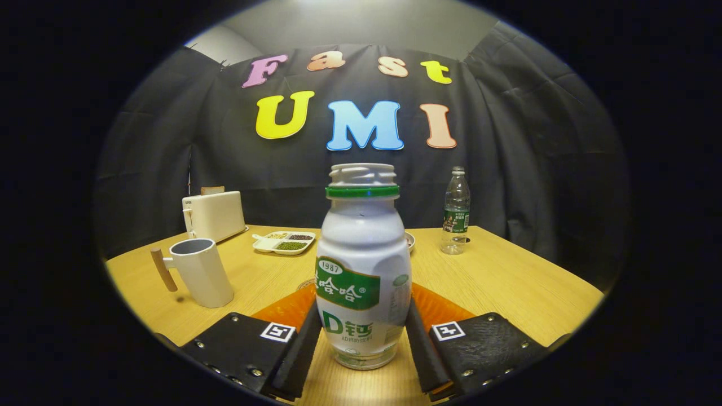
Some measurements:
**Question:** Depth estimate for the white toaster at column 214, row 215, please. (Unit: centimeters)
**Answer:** 42.4 cm.

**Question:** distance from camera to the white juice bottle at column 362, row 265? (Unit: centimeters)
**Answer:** 8.0 cm.

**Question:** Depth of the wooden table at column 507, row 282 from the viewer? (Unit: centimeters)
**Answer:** 22.9 cm.

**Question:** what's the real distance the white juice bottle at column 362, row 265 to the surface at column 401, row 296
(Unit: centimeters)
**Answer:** 3.6 cm.

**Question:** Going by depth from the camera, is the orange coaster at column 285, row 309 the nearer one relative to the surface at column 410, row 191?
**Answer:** Yes.

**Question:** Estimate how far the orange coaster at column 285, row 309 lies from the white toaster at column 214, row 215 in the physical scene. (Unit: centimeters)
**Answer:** 53.3 cm.

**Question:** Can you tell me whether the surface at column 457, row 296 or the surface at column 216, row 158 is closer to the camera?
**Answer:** The surface at column 457, row 296.

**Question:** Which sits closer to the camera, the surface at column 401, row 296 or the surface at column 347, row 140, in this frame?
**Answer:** The surface at column 401, row 296.

